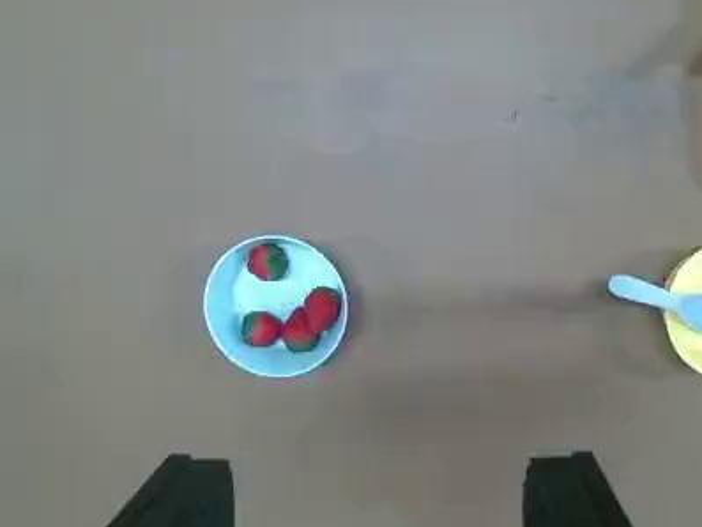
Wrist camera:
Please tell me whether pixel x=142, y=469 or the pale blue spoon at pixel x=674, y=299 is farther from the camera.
Pixel x=142, y=469 is more distant.
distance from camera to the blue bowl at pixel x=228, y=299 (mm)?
The blue bowl at pixel x=228, y=299 sits about 605mm away.
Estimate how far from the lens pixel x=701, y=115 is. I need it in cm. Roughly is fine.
Maybe 56cm.
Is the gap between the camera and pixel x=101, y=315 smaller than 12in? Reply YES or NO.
NO
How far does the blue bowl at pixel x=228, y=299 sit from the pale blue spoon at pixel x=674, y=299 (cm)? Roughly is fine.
About 37cm apart.
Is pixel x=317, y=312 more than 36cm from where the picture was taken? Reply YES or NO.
YES
